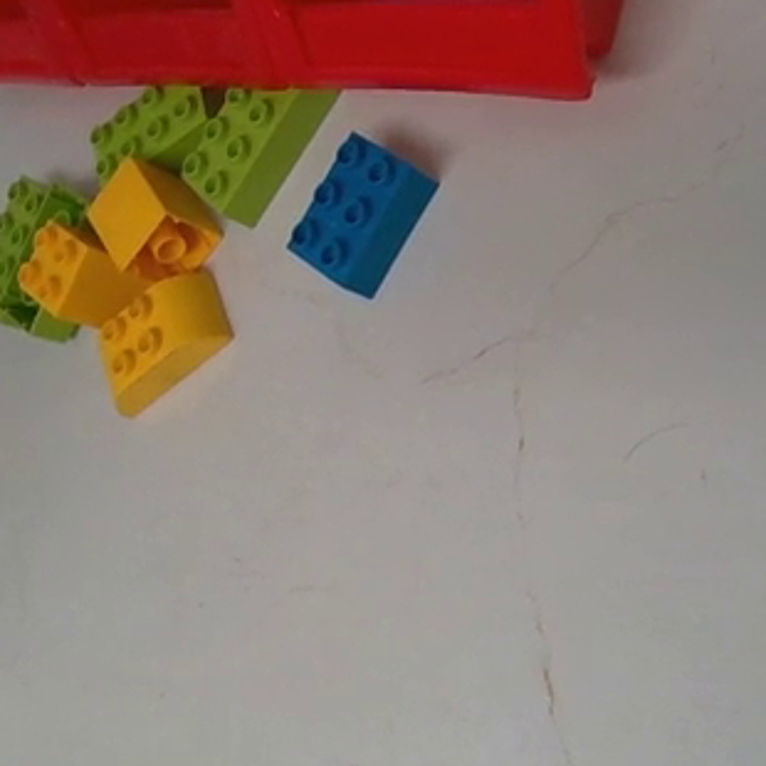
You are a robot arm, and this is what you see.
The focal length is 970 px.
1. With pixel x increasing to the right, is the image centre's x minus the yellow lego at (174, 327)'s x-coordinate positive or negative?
positive
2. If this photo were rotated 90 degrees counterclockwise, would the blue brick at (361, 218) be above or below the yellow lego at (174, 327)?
above
